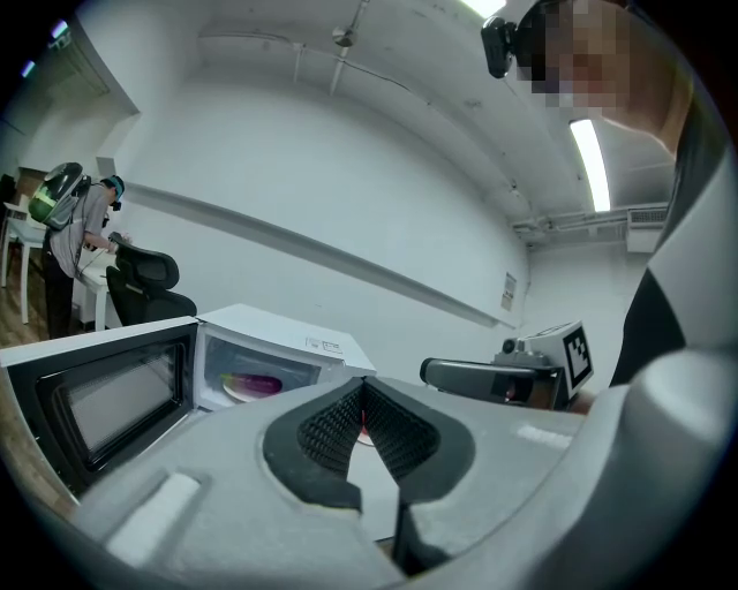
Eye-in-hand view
Of the purple eggplant at [256, 384] and point [453, 138], which has the smaller depth? Answer in a sentence.
Answer:
Between the purple eggplant at [256, 384] and point [453, 138], the lens is nearest to the purple eggplant at [256, 384].
Of point [490, 193] and point [333, 286], which has the smaller depth? Answer in a sentence.
Answer:
Between point [490, 193] and point [333, 286], the lens is nearest to point [333, 286].
Of point [264, 361] and point [389, 220], which has the smaller depth? Answer in a sentence.
Answer:
Between point [264, 361] and point [389, 220], the lens is nearest to point [264, 361].
Of point [457, 239] and point [497, 241], which has the smaller depth? Answer in a sentence.
Answer:
Between point [457, 239] and point [497, 241], the lens is nearest to point [457, 239].
How distant is point [453, 138] from point [389, 220] (m)? Answer in a sentence.
Answer:
Point [453, 138] lies at a distance from point [389, 220] of about 1.28 m.
